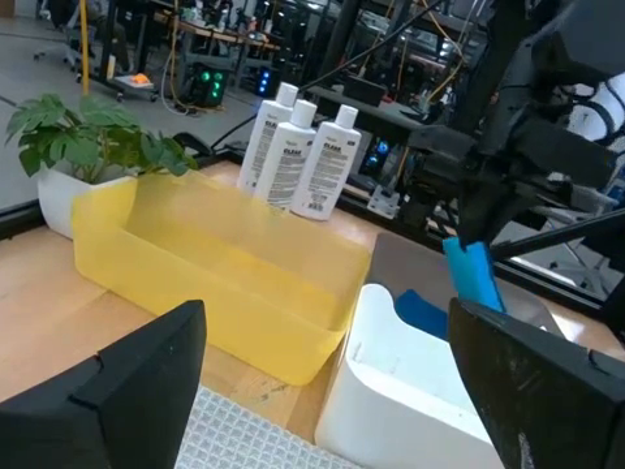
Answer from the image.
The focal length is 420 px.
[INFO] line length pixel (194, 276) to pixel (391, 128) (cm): 85.8
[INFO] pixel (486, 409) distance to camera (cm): 9.2
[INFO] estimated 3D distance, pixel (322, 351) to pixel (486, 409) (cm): 22.7
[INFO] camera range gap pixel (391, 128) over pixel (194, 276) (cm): 75.2
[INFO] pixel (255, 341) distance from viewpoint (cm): 32.8
